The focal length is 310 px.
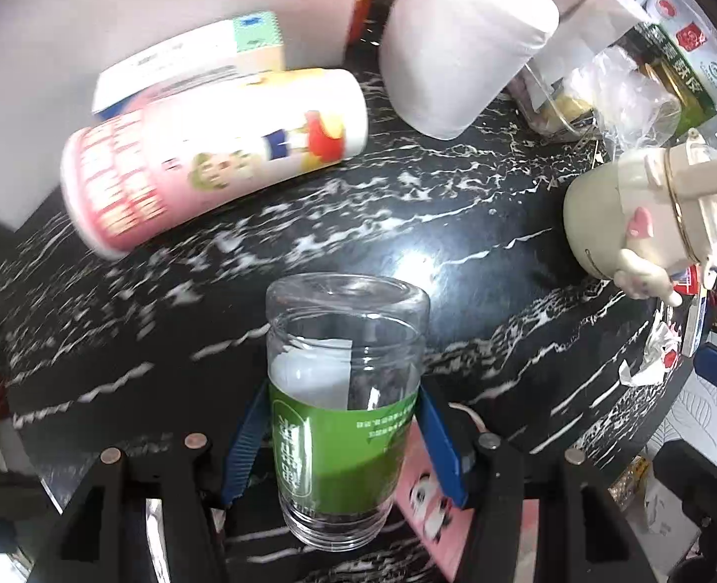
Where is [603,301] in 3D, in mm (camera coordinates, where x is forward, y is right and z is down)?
(234, 245, 9)

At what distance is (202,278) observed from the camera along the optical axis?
7.18 inches

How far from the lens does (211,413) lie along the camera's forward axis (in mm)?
179

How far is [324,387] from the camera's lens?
8.7 centimetres

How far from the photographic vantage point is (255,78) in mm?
126

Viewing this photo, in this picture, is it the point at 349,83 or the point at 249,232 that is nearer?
the point at 349,83

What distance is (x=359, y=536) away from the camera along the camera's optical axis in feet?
0.352

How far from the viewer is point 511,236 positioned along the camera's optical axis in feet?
0.712

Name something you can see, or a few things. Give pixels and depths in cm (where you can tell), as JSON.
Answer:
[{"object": "white paper roll", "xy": [463, 53], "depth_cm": 12.1}, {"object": "pink canister", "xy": [209, 157], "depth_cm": 12.5}, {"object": "clear plastic jar", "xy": [344, 427]}]

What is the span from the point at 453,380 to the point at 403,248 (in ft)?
0.327

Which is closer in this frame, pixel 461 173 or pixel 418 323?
pixel 418 323

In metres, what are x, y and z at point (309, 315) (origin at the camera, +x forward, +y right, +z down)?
(0.087, -0.014, 0.007)

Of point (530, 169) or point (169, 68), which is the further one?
point (530, 169)

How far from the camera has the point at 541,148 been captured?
8.98 inches

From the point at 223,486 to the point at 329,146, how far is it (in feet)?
0.520

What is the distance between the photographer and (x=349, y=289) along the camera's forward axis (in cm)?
9.7

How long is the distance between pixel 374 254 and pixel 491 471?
15.5cm

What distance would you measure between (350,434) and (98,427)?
228 mm
